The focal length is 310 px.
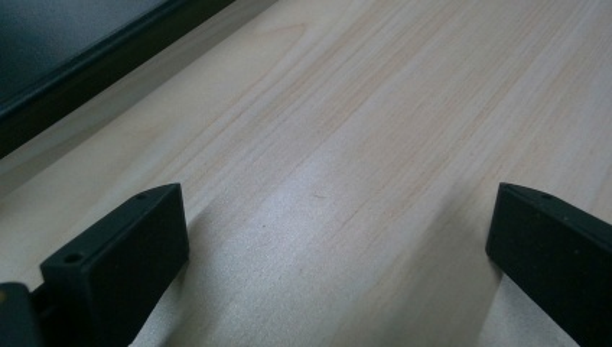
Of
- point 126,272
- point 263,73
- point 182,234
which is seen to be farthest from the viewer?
point 263,73

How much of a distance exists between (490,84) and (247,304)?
0.476 ft

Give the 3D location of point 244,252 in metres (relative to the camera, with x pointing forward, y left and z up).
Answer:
(0.112, 0.022, -0.028)

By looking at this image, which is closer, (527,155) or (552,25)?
(527,155)

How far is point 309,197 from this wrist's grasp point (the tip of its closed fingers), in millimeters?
12

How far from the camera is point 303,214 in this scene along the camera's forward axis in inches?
4.64

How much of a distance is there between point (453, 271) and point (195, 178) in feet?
0.336

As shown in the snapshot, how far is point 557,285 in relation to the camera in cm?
7.0

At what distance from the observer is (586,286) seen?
0.212 feet

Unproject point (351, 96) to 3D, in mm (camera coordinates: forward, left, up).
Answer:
(147, -21, 36)

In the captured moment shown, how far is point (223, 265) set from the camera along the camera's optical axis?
108 mm

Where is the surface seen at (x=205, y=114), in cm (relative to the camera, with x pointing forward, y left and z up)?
(14.3, 4.6, 2.7)

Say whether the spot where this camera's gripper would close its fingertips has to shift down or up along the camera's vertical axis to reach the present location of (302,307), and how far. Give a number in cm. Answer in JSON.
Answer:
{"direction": "down", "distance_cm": 3.6}

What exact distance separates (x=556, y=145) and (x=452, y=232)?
6.6cm

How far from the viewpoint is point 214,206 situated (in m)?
0.121

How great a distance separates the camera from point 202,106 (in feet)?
0.475

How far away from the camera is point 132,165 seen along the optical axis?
5.14 inches

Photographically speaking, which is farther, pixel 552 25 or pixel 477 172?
pixel 552 25

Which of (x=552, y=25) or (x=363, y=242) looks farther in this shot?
(x=552, y=25)

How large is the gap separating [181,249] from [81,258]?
3.0 centimetres

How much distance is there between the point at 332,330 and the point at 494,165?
0.093 metres

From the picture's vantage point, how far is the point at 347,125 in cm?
13.8

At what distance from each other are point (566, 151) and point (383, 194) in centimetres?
8.2

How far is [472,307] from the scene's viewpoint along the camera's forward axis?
0.102 m

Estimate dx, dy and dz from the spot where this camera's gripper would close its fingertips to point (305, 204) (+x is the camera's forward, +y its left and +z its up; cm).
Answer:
(0.7, 1.0, -0.4)

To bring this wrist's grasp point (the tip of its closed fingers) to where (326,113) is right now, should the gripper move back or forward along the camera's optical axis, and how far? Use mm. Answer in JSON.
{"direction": "forward", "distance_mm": 29}

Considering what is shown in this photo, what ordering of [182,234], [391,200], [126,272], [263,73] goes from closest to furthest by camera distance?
[126,272] < [182,234] < [391,200] < [263,73]
